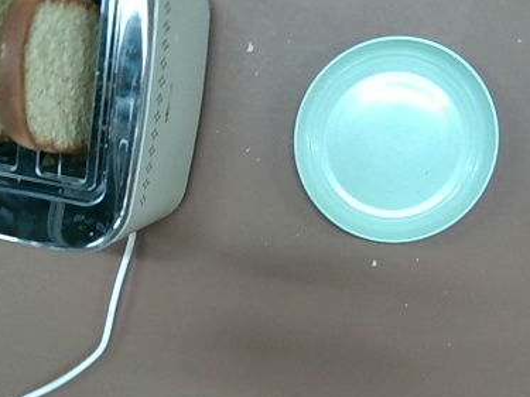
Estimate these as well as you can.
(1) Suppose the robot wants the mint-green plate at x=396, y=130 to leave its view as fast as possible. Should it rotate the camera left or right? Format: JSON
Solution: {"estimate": "left"}
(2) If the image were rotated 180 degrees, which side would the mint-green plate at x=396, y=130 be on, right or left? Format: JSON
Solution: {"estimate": "left"}
